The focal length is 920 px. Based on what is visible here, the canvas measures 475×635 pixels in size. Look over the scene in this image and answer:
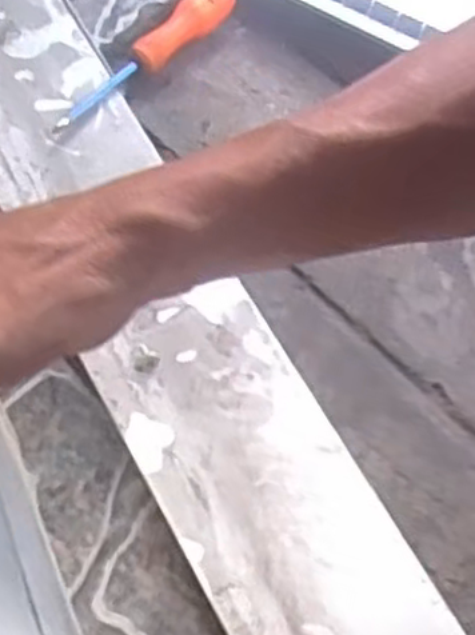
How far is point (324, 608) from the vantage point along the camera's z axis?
497 mm

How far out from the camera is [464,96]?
1.068 feet

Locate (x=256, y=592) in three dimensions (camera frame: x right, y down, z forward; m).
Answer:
(0.009, 0.138, 0.488)

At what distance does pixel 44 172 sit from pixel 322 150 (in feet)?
0.97

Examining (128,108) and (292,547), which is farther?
(128,108)

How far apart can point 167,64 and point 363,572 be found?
0.34m

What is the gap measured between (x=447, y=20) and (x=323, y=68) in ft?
1.96

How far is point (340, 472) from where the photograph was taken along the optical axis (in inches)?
20.64

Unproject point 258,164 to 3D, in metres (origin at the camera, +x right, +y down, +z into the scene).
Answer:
(0.007, -0.053, 0.313)

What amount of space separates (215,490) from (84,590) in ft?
0.28

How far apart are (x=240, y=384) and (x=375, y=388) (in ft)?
0.27

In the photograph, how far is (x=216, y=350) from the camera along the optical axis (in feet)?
1.77

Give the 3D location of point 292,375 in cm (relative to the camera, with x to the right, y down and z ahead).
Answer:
(3.1, 3.2, 54.0)

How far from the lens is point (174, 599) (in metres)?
0.49

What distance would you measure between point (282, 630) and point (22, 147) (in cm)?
32.0

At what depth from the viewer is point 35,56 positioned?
0.61 metres

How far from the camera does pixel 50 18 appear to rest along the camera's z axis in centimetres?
61.8

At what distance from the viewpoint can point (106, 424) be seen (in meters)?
0.52

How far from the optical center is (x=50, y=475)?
1.649 ft
